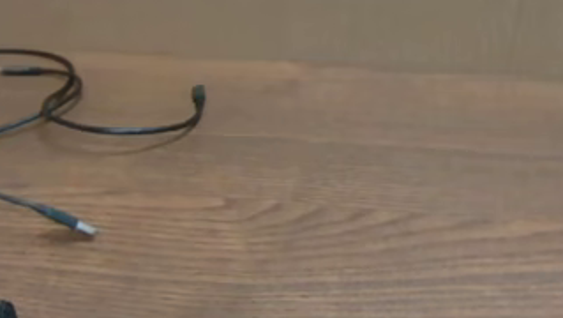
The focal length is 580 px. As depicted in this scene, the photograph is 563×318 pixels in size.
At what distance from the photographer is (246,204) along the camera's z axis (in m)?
0.408

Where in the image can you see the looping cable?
(124, 129)

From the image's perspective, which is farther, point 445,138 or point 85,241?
point 445,138

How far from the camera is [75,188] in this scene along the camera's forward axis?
0.426 m

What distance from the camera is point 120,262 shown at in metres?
0.358

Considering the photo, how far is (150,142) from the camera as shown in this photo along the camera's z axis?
48.0 centimetres

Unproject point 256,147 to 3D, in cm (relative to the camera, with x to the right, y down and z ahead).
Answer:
(-2.0, -1.0, 47.4)

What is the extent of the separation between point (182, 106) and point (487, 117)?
11.07 inches

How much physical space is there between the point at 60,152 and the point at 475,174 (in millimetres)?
328

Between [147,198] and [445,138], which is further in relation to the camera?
[445,138]

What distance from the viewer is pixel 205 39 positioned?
0.628 m

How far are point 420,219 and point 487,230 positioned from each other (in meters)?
0.045

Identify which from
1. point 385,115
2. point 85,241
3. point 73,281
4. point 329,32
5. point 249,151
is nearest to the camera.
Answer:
point 73,281

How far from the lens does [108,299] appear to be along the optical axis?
33.3cm

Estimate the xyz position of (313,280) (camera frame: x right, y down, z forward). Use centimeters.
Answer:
(1.9, 7.2, 34.5)

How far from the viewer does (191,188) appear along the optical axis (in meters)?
0.426

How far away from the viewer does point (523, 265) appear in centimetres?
35.4

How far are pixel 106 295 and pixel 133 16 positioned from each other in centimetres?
37.7
